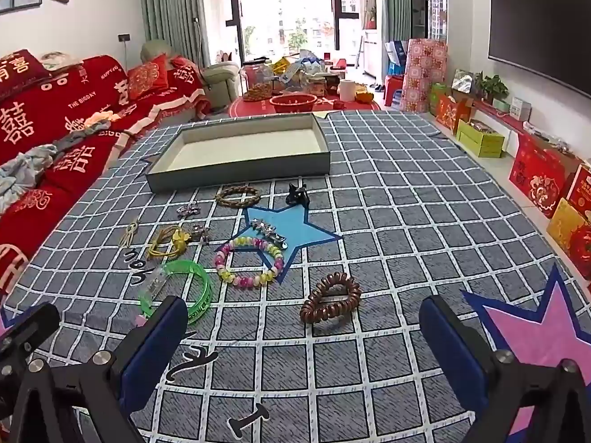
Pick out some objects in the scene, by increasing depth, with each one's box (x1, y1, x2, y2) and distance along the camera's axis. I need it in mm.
- brown braided bracelet: [300, 272, 362, 324]; 210 mm
- colorful bead bracelet: [214, 236, 284, 288]; 249 mm
- green plastic bracelet: [139, 260, 212, 324]; 249 mm
- silver hair clip: [251, 219, 288, 250]; 295 mm
- silver hair clip: [189, 224, 209, 242]; 300 mm
- silver hair clip: [176, 202, 200, 218]; 343 mm
- brown braided bracelet: [215, 185, 261, 209]; 354 mm
- green cardboard box: [457, 121, 505, 158]; 1588 mm
- red gift box: [436, 95, 471, 135]; 1990 mm
- green cardboard box: [429, 83, 449, 116]; 2158 mm

